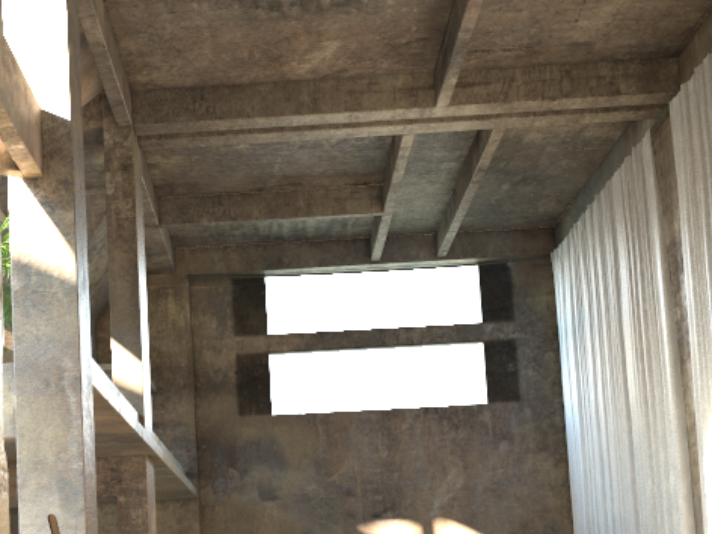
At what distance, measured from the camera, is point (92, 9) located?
642 inches

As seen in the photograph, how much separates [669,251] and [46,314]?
12.1 meters

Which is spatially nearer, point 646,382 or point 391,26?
point 391,26

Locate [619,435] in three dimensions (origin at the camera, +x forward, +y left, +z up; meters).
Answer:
(23.88, -4.66, -3.00)

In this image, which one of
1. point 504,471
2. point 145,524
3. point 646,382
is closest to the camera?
point 145,524

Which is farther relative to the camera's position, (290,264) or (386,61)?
(290,264)

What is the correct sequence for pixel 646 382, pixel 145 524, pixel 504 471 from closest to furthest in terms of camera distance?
pixel 145 524
pixel 646 382
pixel 504 471

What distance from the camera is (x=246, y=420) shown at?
2865cm

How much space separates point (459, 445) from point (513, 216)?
4974mm

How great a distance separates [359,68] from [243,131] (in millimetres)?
2088

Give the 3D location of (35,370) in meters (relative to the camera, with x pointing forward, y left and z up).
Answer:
(11.90, 2.92, -0.92)

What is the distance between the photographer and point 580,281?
2662 cm

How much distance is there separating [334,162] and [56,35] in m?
11.9

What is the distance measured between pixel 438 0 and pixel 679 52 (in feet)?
14.4

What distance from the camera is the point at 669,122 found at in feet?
70.0

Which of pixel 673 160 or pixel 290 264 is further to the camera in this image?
pixel 290 264

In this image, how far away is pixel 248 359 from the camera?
2898 cm

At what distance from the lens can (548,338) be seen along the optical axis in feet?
96.6

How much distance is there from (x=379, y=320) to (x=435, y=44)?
1547 inches

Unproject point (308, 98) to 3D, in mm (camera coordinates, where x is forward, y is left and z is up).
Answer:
(20399, 734, 2476)

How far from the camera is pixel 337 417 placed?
94.4 ft

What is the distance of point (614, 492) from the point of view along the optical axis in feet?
79.3

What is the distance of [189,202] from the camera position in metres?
25.5
